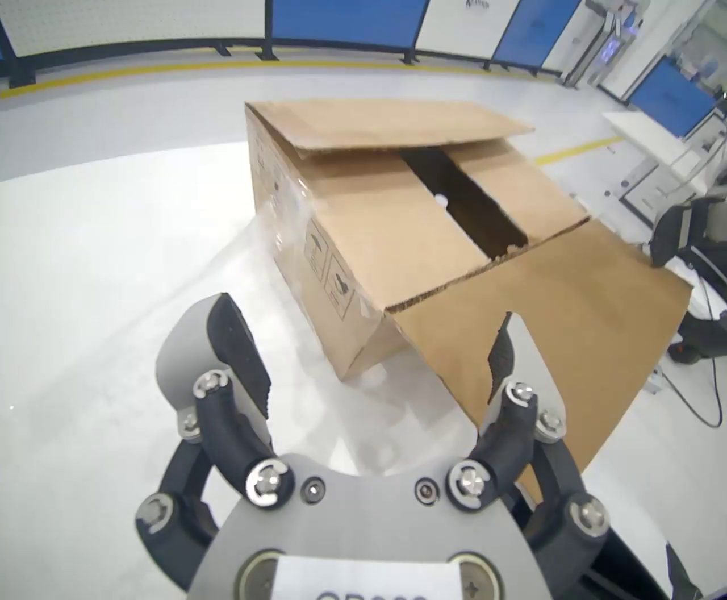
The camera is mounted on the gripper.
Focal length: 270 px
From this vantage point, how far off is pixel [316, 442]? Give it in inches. Pixel [316, 442] sits about 10.3 inches away.
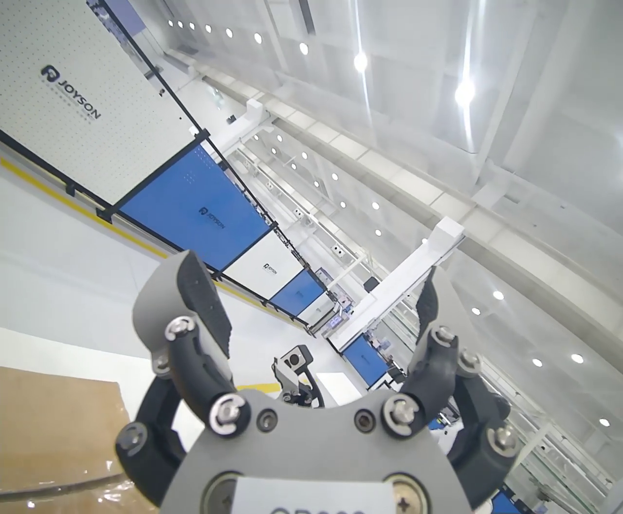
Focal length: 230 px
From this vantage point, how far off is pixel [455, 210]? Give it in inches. Pixel [455, 210] sits about 283.4 inches away.
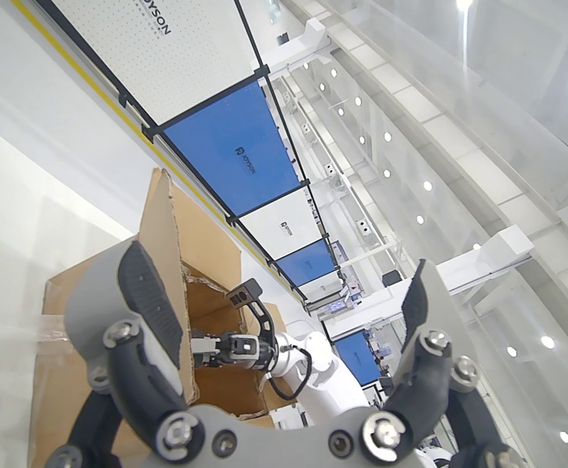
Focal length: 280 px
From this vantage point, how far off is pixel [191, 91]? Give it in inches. Pixel [191, 91] sits about 87.8 inches away.
